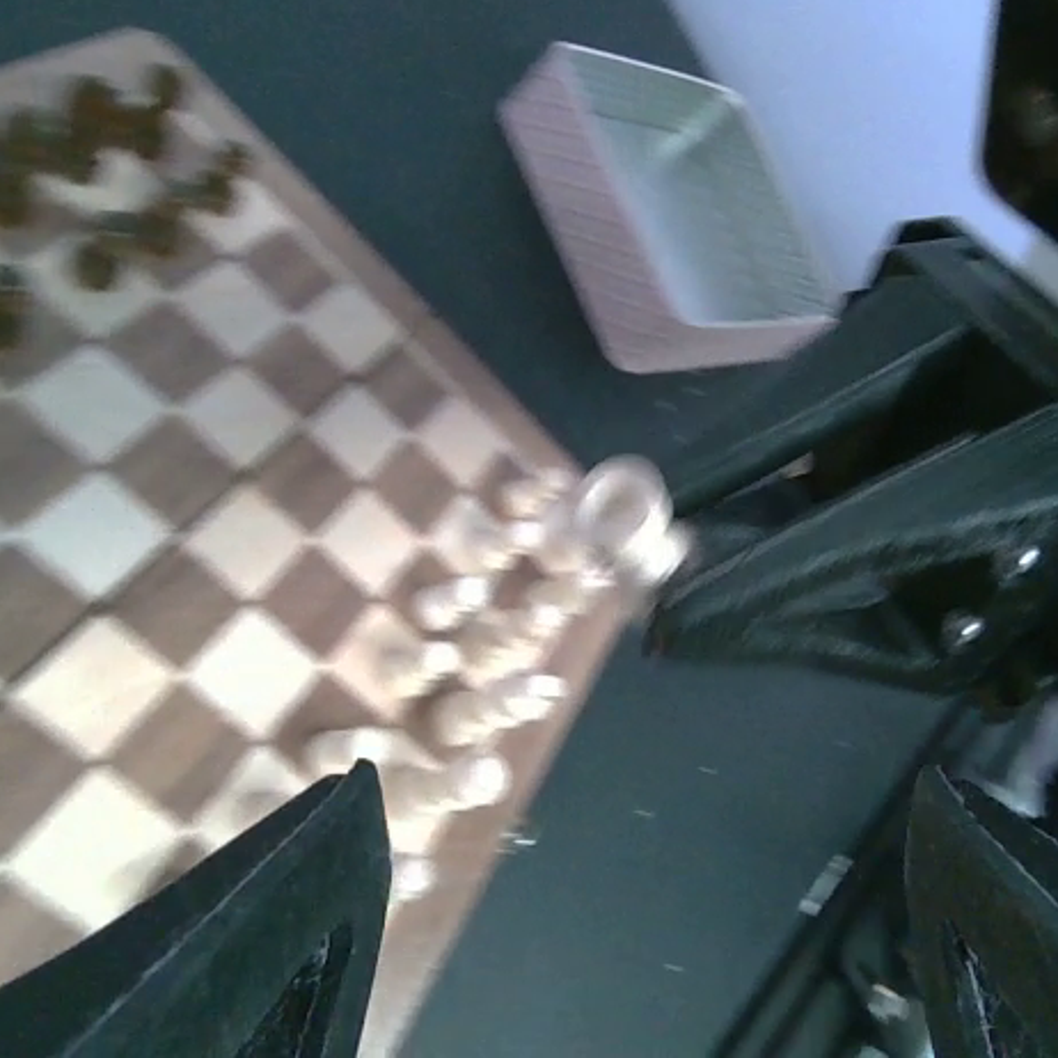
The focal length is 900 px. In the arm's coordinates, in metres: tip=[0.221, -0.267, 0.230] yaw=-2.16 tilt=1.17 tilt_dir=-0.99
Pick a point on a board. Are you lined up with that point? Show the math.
Board: pixel (191, 502)
Where the gripper would land if lowered vertically: (114, 956)
Error right in the image ≈ -0.017 m (measured in the arm's xy plane; from this camera angle, the point appears right of the landing spot)
Error up in the image ≈ 0.124 m
Image right, in the arm's axes = (cos(yaw), sin(yaw)) = (cos(-2.16), sin(-2.16)) = (-0.556, -0.831)
Image up, in the arm's axes = (-sin(yaw), cos(yaw)) = (0.831, -0.556)
Move = error right · image right + error up · image up = -0.017 · (-0.556, -0.831) + 0.124 · (0.831, -0.556) = (0.112, -0.055) m
New position = tip + move = (0.221, -0.267) + (0.112, -0.055) = (0.333, -0.322) m
Distance to move = √(0.112² + (-0.055)²) = 0.125 m
Lined up (within 0.02 m)? 0.125 ≥ 0.02, so no
